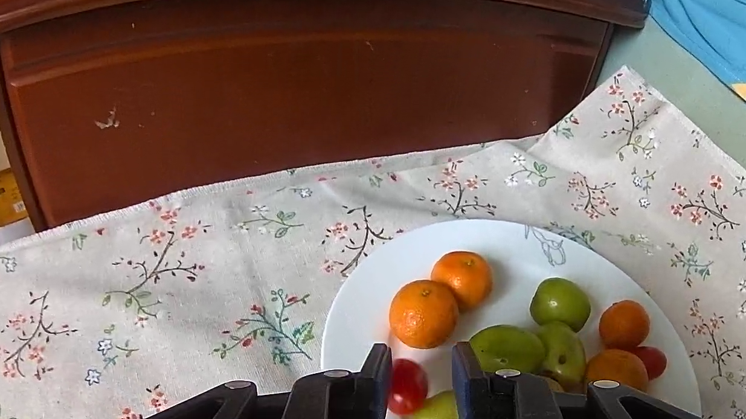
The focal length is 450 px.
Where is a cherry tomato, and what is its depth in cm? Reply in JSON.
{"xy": [408, 385], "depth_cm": 18.0}
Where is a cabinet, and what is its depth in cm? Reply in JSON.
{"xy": [278, 69], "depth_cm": 23.7}
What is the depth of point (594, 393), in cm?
9.2
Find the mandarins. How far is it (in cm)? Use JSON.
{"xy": [424, 313], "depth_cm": 20.7}
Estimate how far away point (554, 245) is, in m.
0.285
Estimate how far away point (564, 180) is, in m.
0.354
